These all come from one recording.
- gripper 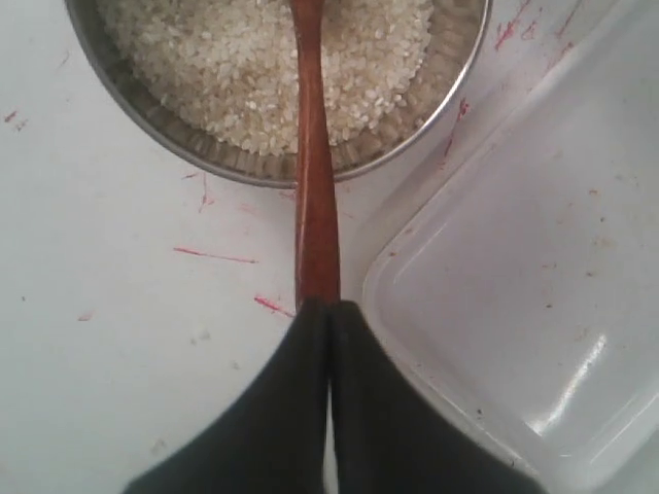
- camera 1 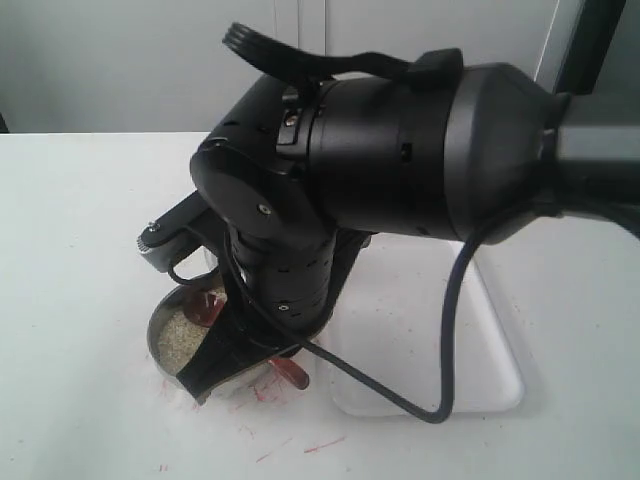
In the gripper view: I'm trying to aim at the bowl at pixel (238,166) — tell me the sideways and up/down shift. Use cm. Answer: 3.0 cm to the left, 2.9 cm up
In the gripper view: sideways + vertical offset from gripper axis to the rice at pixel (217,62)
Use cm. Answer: 3.9 cm to the left, 6.2 cm up
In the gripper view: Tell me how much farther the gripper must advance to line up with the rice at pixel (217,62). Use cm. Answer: 9.8 cm
